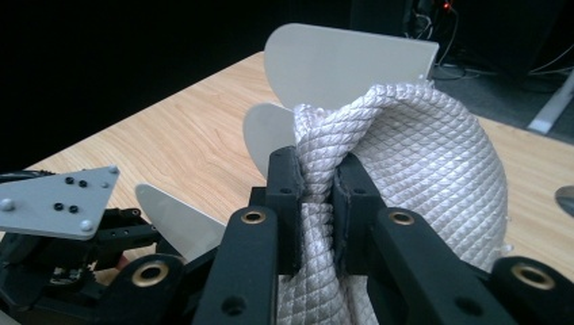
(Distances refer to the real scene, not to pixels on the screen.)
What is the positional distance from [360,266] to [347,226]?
1.2 centimetres

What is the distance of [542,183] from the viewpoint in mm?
294

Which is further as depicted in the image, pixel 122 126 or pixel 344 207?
pixel 122 126

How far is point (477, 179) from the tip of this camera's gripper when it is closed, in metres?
0.066

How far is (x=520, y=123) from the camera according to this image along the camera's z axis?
4.194 feet

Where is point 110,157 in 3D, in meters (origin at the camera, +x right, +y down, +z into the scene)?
(-0.246, -0.006, 0.409)

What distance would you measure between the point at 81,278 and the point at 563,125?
1675mm

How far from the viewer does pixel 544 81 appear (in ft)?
4.876

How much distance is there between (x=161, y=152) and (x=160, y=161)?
2.0 centimetres

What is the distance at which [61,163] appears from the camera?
0.415 metres

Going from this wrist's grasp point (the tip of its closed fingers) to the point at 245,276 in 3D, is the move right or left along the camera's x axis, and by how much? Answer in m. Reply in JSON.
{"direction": "left", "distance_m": 0.016}

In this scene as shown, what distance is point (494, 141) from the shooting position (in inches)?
13.59

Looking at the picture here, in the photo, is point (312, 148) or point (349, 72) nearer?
point (312, 148)

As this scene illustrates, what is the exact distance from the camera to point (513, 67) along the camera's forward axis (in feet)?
4.419

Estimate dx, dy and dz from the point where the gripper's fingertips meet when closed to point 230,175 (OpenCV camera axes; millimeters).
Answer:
(-76, 9, 242)

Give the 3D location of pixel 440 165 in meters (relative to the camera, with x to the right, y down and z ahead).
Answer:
(0.061, 0.001, 0.116)

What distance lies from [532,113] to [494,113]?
152 mm

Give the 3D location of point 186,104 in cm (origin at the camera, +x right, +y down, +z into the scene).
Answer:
(-16.7, -9.6, 48.9)

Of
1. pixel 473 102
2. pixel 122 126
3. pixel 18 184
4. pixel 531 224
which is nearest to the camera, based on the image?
pixel 18 184

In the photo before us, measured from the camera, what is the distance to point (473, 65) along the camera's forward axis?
1.674 meters

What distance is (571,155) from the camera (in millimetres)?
317

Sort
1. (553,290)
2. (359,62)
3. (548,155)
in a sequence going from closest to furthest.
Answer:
(553,290) < (359,62) < (548,155)

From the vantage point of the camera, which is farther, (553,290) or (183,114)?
(183,114)

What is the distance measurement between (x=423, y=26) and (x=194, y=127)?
1611 millimetres

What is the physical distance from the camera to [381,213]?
0.073 m

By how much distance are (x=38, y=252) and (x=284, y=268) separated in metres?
0.165

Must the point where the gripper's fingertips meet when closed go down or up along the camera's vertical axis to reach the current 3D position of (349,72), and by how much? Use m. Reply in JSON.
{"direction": "up", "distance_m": 0.070}
